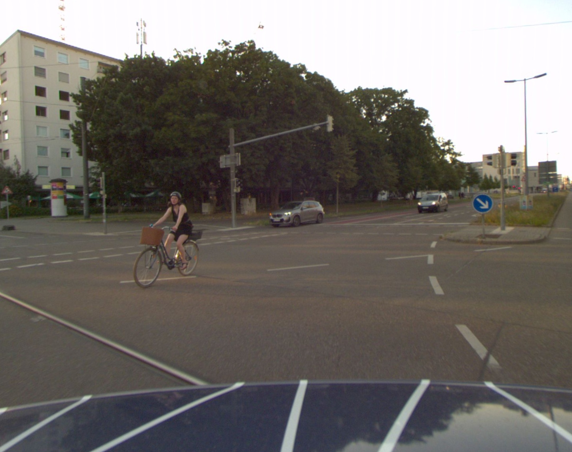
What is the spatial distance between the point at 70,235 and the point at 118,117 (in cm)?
1148

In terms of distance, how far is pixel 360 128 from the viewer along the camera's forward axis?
125ft

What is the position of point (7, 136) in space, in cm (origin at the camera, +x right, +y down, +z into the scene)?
(-4002, -1306, 5367)

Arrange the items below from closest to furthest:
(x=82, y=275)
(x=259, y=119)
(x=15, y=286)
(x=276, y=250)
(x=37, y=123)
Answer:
(x=15, y=286) → (x=82, y=275) → (x=276, y=250) → (x=259, y=119) → (x=37, y=123)

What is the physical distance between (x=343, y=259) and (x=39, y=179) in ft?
179

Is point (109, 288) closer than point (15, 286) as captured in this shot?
Yes

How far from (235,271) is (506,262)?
6540 mm

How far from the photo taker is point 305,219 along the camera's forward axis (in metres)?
23.0

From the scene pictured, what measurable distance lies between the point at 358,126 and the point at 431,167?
32.0 m

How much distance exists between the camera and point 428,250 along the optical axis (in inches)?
421

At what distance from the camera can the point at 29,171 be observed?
5015 centimetres

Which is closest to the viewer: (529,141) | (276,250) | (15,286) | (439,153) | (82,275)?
(15,286)

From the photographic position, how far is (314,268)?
29.2 ft

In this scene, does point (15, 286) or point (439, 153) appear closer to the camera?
point (15, 286)

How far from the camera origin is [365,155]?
39227 millimetres

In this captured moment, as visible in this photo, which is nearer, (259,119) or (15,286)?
(15,286)

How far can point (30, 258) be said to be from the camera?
11.9 m

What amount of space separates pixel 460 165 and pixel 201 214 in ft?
192

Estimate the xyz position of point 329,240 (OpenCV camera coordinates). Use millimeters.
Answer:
(1853, 568, 14761)

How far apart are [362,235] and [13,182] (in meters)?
41.4

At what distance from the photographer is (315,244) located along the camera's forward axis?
45.0 feet

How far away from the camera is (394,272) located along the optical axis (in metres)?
7.80

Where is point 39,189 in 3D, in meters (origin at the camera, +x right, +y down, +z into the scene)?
(-32.36, -4.99, 49.40)
